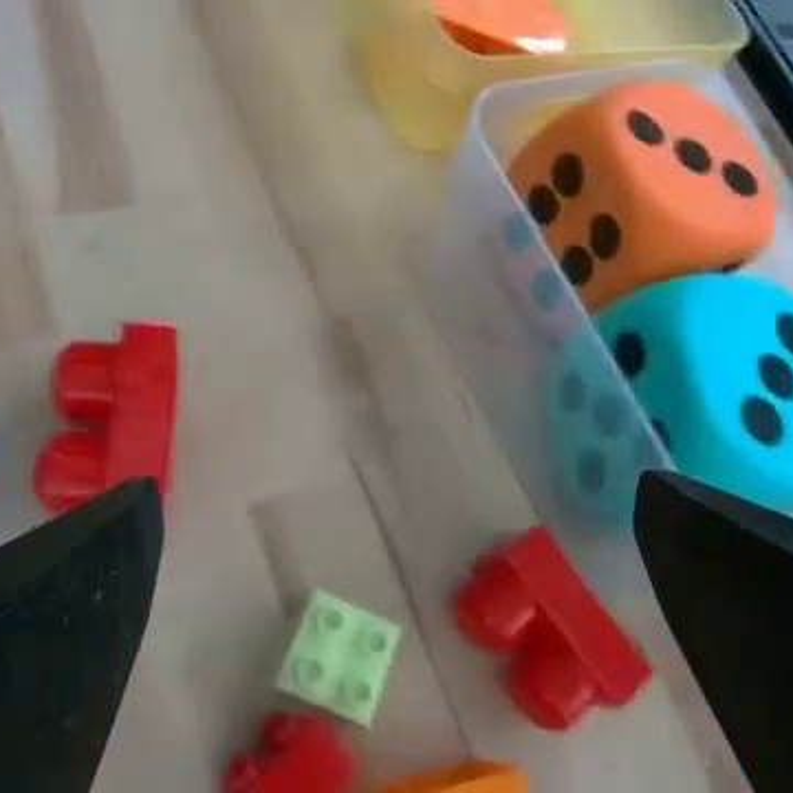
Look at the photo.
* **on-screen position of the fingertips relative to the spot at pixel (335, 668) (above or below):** above
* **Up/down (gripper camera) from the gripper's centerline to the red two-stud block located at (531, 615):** down
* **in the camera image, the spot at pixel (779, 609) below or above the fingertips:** below
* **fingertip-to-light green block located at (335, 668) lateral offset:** 1.5 centimetres left
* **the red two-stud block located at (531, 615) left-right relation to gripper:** right
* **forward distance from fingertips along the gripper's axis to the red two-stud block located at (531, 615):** 10.5 centimetres
